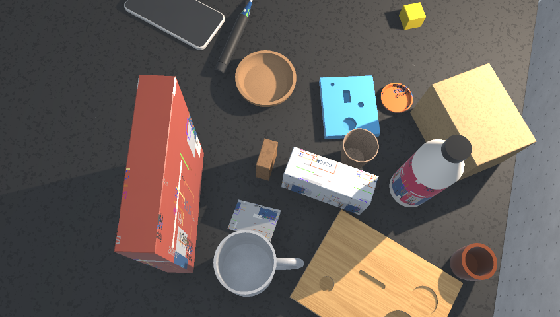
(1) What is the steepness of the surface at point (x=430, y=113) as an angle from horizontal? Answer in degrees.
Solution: 90
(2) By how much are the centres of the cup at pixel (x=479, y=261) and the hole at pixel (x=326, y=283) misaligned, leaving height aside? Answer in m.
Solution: 0.202
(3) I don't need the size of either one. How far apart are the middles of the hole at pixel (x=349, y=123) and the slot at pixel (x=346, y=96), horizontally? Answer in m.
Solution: 0.046
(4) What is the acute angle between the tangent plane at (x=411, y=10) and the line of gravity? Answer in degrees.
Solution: 90
